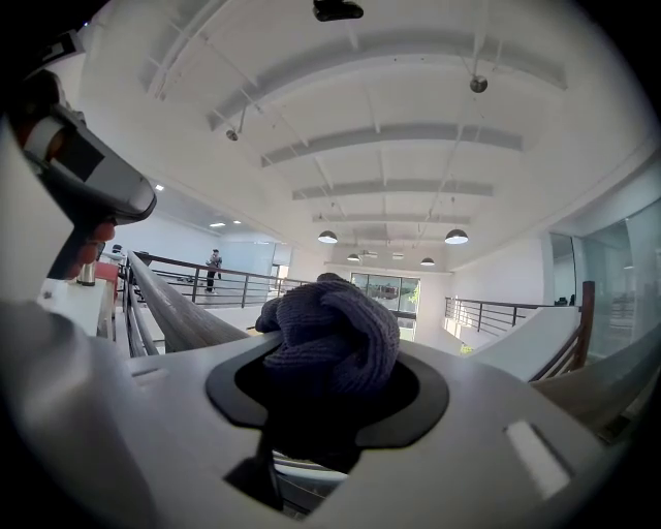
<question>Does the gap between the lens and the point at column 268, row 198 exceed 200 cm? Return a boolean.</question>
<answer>True</answer>
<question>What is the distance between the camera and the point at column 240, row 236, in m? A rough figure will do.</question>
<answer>The point at column 240, row 236 appears at a camera distance of 5.91 m.</answer>
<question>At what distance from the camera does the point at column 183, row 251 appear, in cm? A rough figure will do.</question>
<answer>The camera is separated from the point at column 183, row 251 by 491 cm.</answer>
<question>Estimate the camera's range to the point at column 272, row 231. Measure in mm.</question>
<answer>The camera is separated from the point at column 272, row 231 by 4037 mm.</answer>
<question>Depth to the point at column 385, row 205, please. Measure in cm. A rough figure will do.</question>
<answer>The point at column 385, row 205 has a depth from the camera of 415 cm.</answer>
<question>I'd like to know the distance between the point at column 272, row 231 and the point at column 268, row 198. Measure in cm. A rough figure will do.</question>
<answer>Measured point to point, the point at column 272, row 231 and the point at column 268, row 198 are 88 cm apart.</answer>
